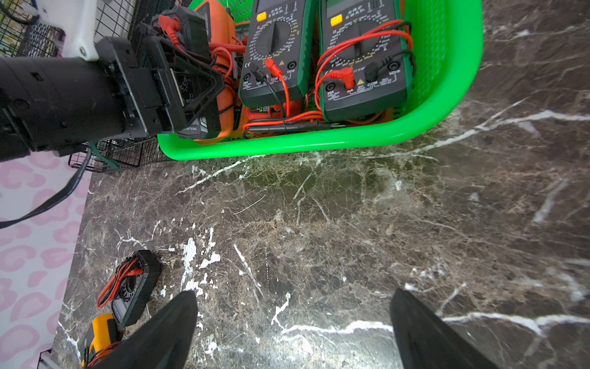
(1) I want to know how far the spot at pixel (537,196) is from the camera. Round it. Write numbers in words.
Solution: Eighteen centimetres
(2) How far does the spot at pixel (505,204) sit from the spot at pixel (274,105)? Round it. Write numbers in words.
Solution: Twenty-five centimetres
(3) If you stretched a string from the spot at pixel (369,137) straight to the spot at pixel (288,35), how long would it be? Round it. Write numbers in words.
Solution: Fifteen centimetres
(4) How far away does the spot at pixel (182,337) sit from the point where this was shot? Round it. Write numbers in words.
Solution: Eight centimetres
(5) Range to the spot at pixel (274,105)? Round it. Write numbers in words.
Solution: Twenty-four centimetres
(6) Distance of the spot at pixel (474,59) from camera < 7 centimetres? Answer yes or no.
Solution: No
